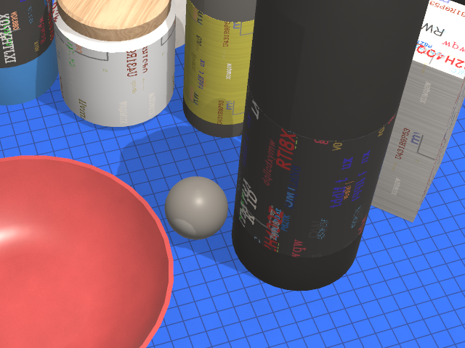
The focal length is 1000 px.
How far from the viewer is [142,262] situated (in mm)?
647

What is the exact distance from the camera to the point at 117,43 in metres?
0.678

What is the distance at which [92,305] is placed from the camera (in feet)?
2.121

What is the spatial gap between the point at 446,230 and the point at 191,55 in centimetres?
21.7

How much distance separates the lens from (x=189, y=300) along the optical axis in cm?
65.8

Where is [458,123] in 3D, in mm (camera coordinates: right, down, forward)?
(173, -39, 770)

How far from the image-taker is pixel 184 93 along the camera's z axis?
74.1 centimetres

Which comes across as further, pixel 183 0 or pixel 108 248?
pixel 183 0

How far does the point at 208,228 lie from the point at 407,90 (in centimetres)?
15.8

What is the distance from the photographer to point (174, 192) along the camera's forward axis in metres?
0.667

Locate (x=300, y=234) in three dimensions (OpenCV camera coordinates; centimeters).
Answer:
(4.2, 3.7, 61.7)

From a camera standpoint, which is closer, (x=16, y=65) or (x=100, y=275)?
(x=100, y=275)

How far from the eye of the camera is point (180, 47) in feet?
2.631

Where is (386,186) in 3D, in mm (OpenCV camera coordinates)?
(106, 9, 693)

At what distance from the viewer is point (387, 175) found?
2.244 feet

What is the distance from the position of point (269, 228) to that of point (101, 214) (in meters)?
0.120

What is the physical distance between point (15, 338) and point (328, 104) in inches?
10.02

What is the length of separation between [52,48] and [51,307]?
20.7 cm

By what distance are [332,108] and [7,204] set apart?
257 mm

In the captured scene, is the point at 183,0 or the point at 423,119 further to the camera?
the point at 183,0

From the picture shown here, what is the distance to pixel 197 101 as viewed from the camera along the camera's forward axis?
72.6 centimetres
